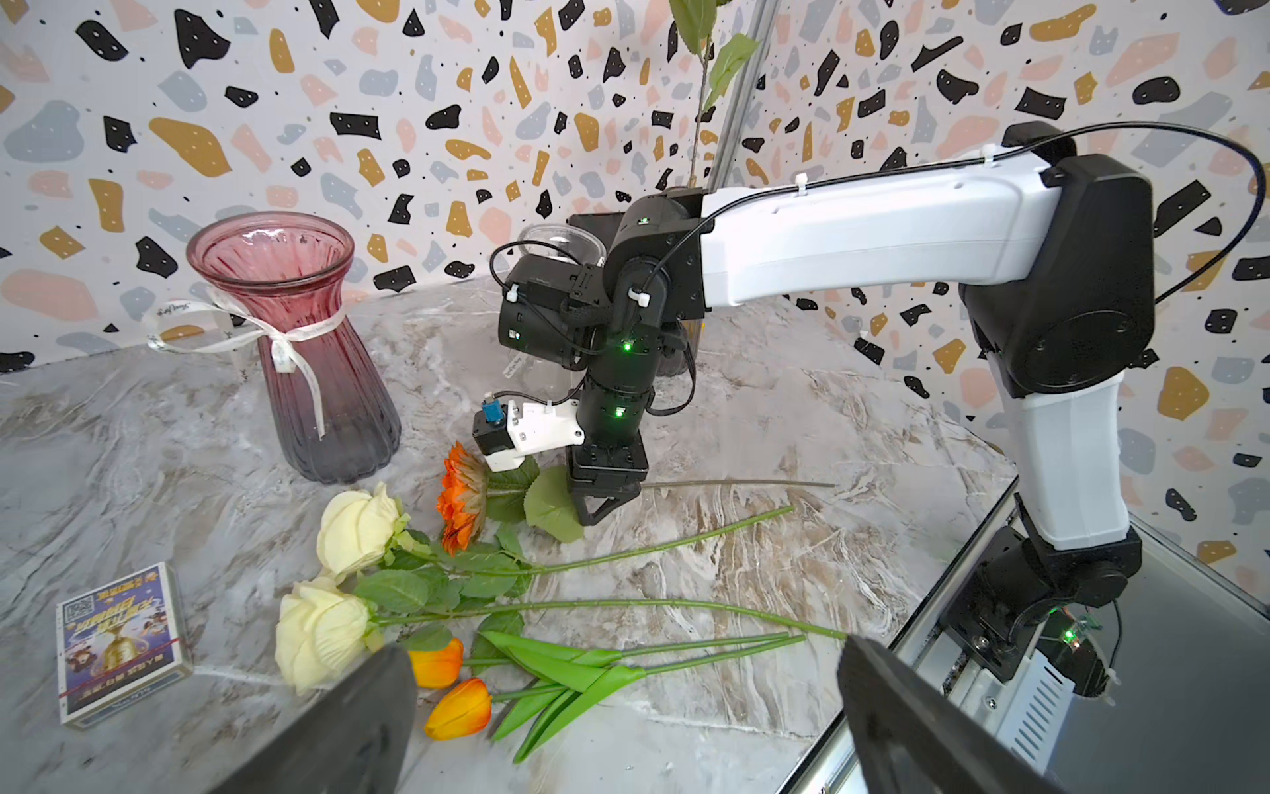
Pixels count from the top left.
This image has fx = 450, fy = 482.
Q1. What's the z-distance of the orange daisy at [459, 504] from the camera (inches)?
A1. around 14.1 in

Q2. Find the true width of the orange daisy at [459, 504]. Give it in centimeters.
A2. around 3.7 cm

